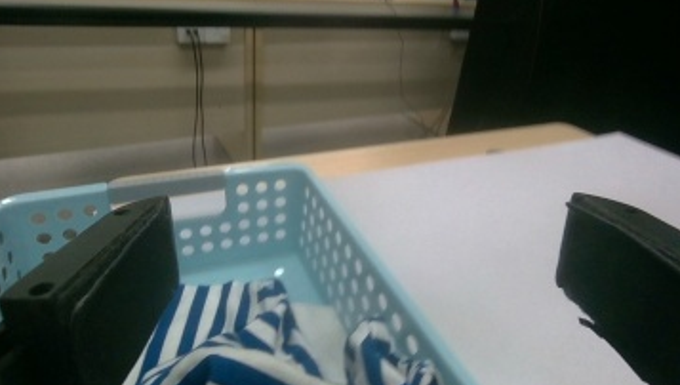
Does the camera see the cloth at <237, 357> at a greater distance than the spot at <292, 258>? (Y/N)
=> N.
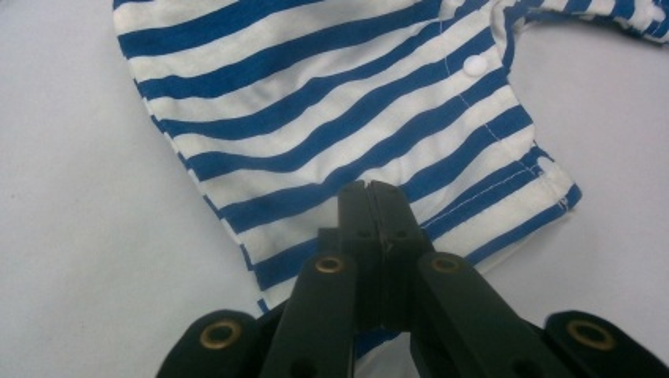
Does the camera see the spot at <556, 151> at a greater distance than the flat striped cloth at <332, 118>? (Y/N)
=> Y.
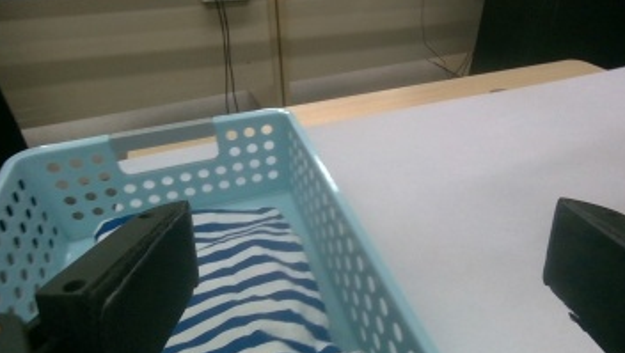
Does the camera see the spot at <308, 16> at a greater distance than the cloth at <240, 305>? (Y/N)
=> Y.
